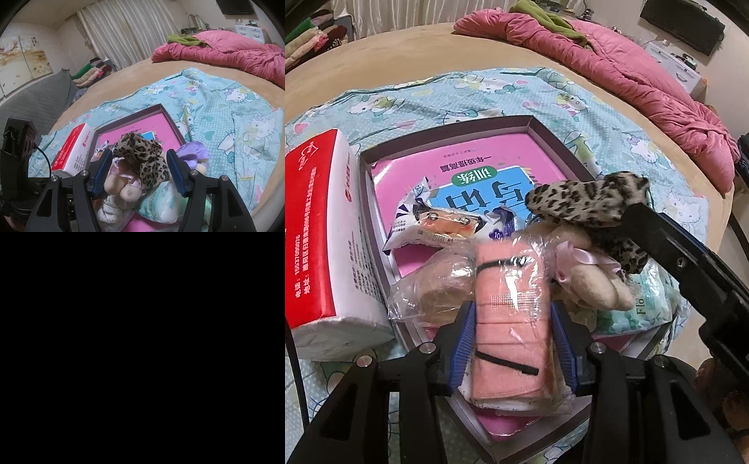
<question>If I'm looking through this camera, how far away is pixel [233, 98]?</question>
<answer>22.4 cm</answer>
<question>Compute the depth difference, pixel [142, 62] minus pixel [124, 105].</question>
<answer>87.6 cm</answer>
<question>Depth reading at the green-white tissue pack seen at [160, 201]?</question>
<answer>9.7 cm</answer>
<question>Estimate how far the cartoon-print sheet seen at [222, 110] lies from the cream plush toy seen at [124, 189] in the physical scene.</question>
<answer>27.5 cm</answer>
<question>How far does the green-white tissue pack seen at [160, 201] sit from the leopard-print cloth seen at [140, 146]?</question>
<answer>7.1 cm</answer>
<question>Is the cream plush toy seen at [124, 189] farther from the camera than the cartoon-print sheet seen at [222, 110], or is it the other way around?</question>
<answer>the cartoon-print sheet</answer>
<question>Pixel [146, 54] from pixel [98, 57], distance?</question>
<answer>124.6 cm</answer>
